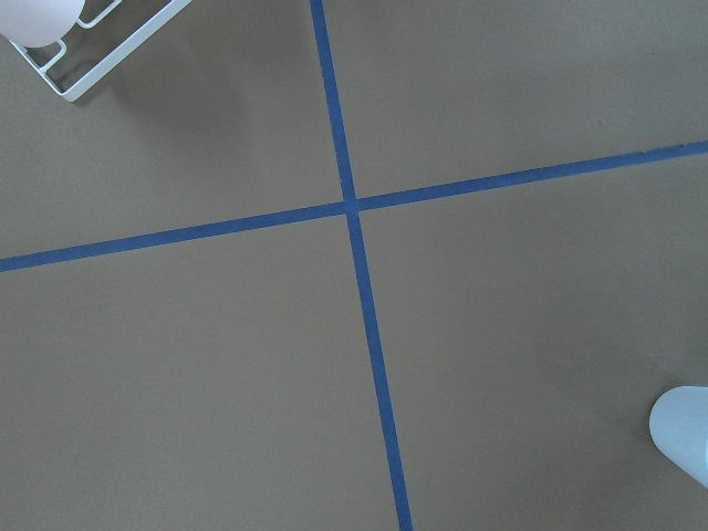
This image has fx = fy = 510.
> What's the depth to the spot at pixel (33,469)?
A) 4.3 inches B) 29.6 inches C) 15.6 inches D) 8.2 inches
C) 15.6 inches
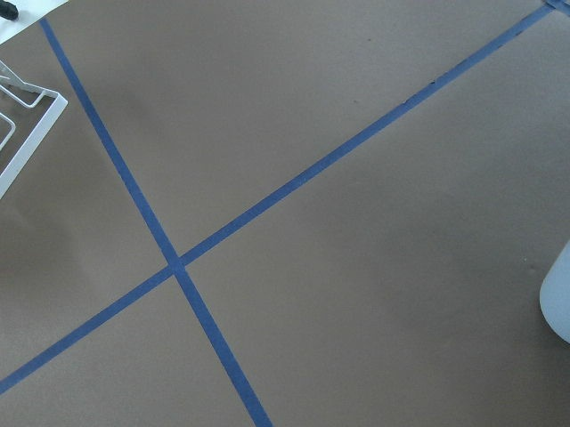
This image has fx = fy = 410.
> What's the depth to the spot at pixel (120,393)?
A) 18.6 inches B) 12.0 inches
B) 12.0 inches
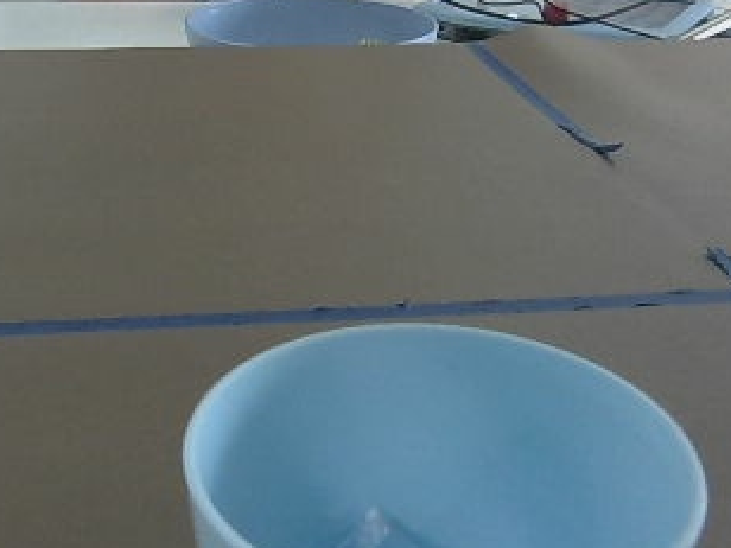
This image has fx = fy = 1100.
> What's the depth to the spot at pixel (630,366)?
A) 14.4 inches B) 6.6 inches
A) 14.4 inches
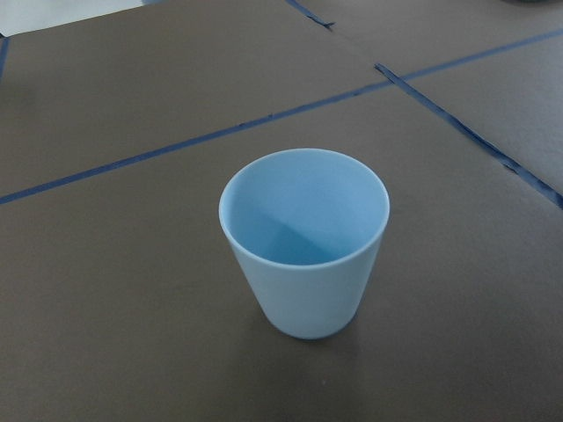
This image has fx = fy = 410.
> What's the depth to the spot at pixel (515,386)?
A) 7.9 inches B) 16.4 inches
A) 7.9 inches
